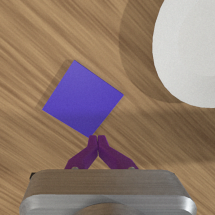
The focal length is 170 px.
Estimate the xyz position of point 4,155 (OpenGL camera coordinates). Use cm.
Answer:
(-15.6, -7.3, -24.4)

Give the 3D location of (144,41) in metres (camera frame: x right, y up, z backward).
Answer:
(0.043, 0.079, -0.218)

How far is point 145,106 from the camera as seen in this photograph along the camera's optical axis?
24.8 centimetres

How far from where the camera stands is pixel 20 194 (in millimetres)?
273

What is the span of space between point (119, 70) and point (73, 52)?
0.202ft

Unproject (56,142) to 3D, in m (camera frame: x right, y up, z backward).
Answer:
(-0.076, -0.053, -0.249)

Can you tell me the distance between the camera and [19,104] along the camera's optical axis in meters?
0.22

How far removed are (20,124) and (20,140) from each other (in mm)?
26

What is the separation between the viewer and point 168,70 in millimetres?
219

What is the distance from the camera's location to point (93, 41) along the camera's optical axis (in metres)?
0.21

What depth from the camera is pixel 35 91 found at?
0.22 m

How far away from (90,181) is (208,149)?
255 millimetres

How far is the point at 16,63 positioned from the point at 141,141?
0.669 ft

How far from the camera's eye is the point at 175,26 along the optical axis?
0.21m

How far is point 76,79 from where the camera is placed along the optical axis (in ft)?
0.70

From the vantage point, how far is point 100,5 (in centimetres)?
19.7
